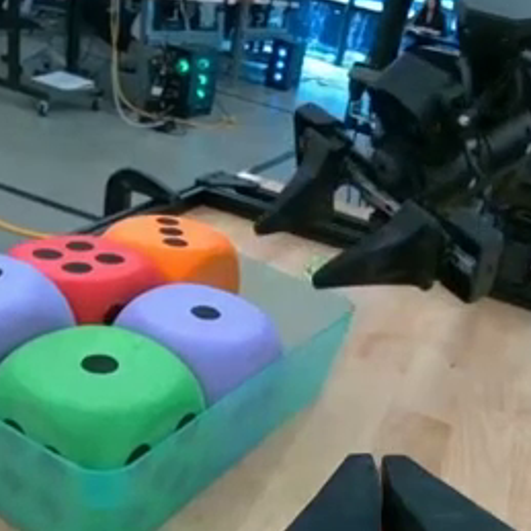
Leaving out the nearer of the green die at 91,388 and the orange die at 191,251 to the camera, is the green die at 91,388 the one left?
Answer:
No
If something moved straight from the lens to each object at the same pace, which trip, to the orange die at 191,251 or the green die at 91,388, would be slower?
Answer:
The orange die
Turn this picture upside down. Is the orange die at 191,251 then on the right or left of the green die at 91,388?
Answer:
Left
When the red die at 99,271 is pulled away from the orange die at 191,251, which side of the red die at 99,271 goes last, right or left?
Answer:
Right
